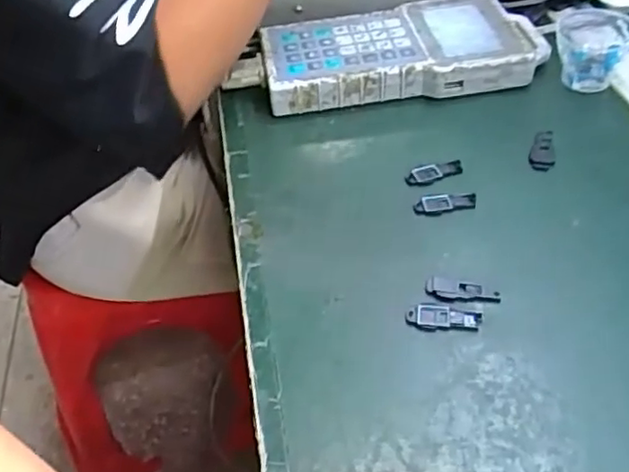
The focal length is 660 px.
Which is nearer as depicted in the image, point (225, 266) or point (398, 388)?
point (398, 388)

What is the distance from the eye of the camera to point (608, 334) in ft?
1.190

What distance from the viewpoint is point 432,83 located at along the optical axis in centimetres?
50.0

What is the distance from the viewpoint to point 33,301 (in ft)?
2.555

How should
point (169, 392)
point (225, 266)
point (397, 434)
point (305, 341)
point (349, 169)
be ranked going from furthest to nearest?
point (169, 392), point (225, 266), point (349, 169), point (305, 341), point (397, 434)

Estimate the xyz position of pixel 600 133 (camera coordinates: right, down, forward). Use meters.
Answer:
(0.203, -0.073, 0.475)

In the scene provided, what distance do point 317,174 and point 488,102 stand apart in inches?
5.93

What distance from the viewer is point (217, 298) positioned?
2.444 feet

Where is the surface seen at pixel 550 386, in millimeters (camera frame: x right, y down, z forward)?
(119, 76, 344)

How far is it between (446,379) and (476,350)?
26 mm

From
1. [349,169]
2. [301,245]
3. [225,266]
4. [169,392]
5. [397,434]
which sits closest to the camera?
[397,434]

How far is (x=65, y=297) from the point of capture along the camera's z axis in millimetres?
754

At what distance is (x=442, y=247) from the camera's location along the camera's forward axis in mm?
404

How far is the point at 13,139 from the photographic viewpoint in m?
0.639

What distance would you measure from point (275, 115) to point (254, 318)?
18.6 cm

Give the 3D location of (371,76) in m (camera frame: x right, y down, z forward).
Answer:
(0.043, -0.119, 0.491)

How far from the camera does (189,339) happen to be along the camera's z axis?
1182 millimetres

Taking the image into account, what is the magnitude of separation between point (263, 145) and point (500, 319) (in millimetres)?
214

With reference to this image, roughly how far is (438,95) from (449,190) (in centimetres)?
10.3

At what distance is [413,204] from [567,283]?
0.104 meters

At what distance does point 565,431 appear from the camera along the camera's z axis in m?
0.328

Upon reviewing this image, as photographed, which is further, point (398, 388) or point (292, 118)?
point (292, 118)

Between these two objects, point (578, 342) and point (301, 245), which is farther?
point (301, 245)
